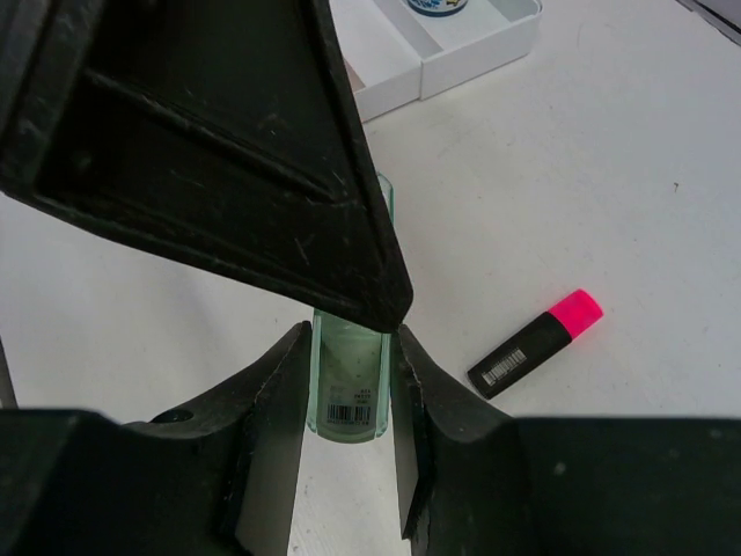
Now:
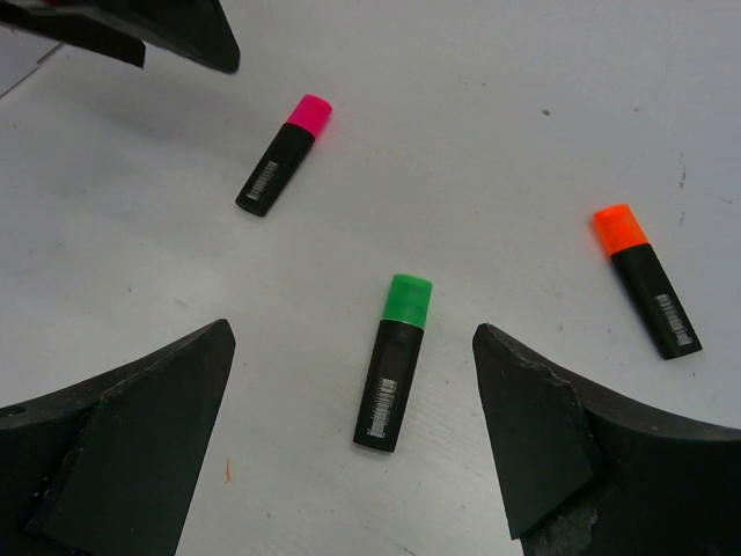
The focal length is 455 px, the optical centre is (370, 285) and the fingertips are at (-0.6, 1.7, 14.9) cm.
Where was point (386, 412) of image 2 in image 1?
out of view
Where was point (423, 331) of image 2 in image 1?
out of view
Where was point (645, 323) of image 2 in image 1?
out of view
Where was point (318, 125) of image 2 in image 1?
[580, 327]
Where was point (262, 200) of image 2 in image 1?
[493, 387]
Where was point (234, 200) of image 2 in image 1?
[467, 371]
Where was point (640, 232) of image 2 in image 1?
out of view
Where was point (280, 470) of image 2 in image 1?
out of view
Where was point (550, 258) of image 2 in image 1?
out of view
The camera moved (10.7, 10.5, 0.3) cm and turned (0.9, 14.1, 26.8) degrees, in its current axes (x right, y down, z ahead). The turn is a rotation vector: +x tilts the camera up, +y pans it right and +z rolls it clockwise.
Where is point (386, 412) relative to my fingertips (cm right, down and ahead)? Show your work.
In image 1: out of view, so can't triangulate
Estimated depth ≈ 25.3 cm
Right of the camera = (x − centre x) × depth / focal length = (386 − 370) × 25.3 / 455 = 0.9 cm
Down from the camera = (y − centre y) × depth / focal length = (412 − 285) × 25.3 / 455 = 7.1 cm
From the fingertips = (right, down, depth) − fingertips = (0.9, 7.1, 25.3) − (-0.6, 1.7, 14.9) = (1.5, 5.4, 10.4) cm
Between the fingers? no
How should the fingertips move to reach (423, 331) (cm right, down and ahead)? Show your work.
In image 1: out of view, so can't triangulate
Estimated depth ≈ 27.4 cm
Right of the camera = (x − centre x) × depth / focal length = (423 − 370) × 27.4 / 455 = 3.2 cm
Down from the camera = (y − centre y) × depth / focal length = (331 − 285) × 27.4 / 455 = 2.8 cm
From the fingertips = (right, down, depth) − fingertips = (3.2, 2.8, 27.4) − (-0.6, 1.7, 14.9) = (3.8, 1.1, 12.5) cm
Between the fingers? no
